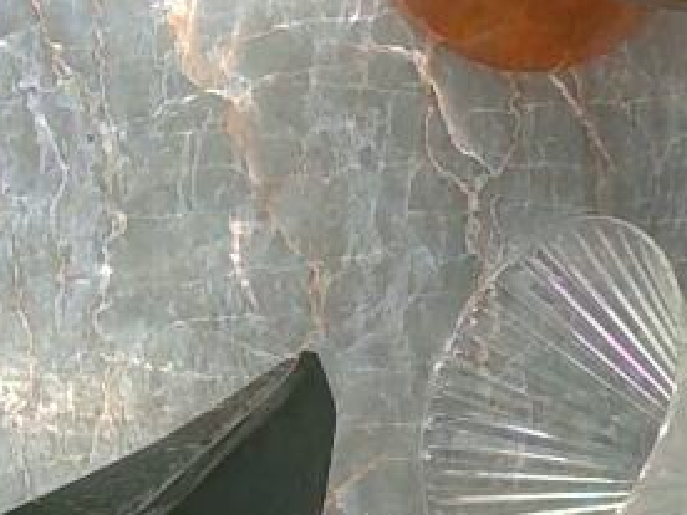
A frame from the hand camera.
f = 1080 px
Which is closer to where the photo was taken from, pixel (277, 456) or pixel (377, 16)?
Answer: pixel (277, 456)
Using depth, how far is pixel (43, 68) from pixel (90, 309), in cm? Number only.
Answer: 6.4
Camera-to-pixel (90, 309) range, in cm? Number only.
Answer: 30.4
Could you tell me how far apart pixel (434, 145) and pixel (277, 456) really are, in cm? Number only.
Answer: 19.2
Along the viewing direction, how far away is pixel (603, 257), in cm? Number only.
Answer: 31.1
So how far away from us is pixel (434, 145) in this picture, in cm? Number only.
Answer: 30.7
What's the z-distance of pixel (43, 68) from the camera, in cm? Number only.
Answer: 30.1
